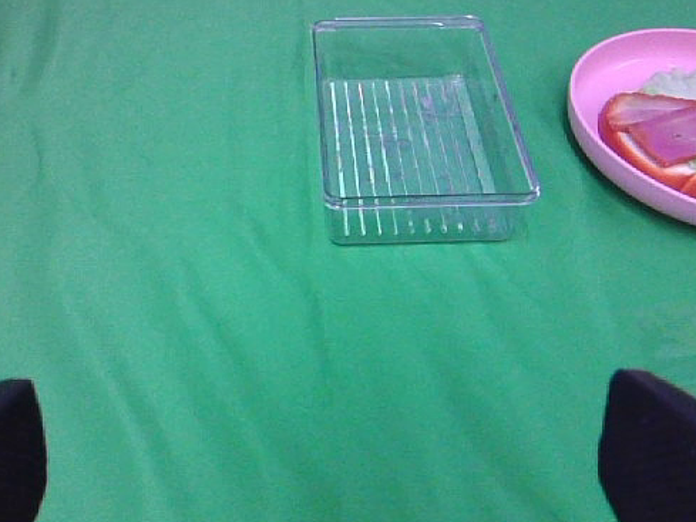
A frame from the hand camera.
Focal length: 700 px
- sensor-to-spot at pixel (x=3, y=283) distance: 43 cm
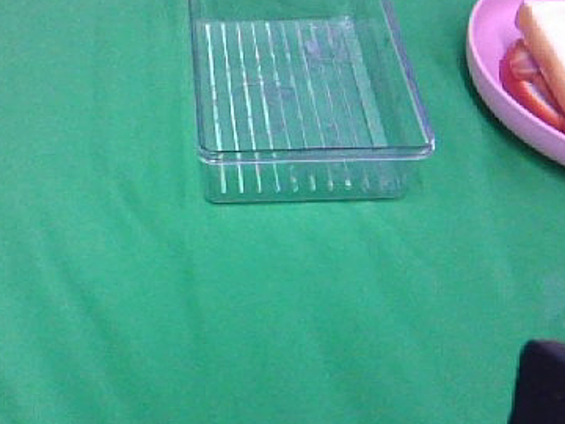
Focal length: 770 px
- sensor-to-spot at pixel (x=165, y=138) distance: 49 cm
